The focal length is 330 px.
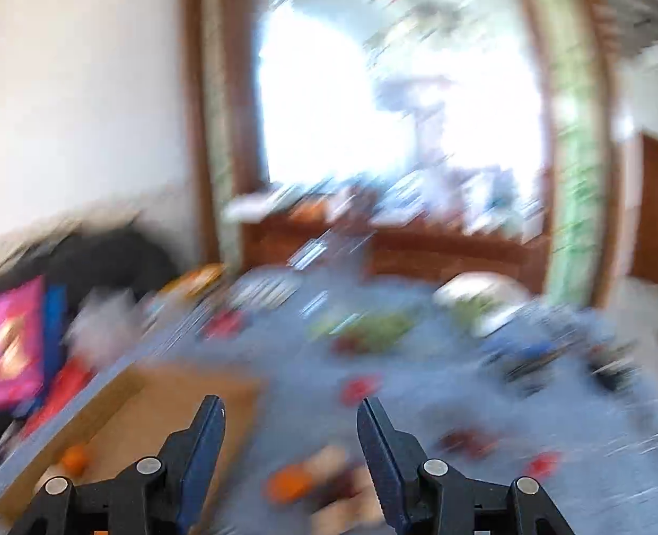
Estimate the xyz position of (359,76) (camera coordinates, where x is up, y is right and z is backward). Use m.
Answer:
(0.746, 0.138, -1.105)

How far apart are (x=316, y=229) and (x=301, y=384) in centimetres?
80.8

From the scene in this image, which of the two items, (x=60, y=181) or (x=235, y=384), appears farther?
(x=60, y=181)

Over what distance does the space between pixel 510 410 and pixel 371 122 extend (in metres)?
1.101

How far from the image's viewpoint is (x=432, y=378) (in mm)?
384

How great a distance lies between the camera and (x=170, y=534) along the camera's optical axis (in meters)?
0.048

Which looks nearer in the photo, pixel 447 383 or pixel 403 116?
pixel 447 383

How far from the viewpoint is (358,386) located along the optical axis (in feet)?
1.222

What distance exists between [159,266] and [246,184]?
512 mm

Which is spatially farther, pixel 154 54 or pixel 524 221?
pixel 154 54

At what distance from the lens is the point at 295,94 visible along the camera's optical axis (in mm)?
1289

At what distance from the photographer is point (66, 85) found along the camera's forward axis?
905 millimetres

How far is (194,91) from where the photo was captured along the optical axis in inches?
50.85

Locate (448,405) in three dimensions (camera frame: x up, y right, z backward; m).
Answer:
(-0.154, 0.145, -0.338)

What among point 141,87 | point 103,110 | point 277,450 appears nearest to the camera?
point 277,450

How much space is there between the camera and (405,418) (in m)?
0.329

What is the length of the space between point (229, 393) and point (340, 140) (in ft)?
3.725

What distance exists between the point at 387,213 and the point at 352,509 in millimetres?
952

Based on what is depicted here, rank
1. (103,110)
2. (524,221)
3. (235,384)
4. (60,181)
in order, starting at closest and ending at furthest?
(235,384) → (524,221) → (60,181) → (103,110)

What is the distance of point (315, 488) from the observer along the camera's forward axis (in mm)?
240

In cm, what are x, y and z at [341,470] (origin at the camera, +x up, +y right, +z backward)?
(-18.0, 1.6, -25.2)

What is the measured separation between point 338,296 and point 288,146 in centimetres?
107.3

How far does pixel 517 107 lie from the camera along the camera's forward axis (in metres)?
0.904
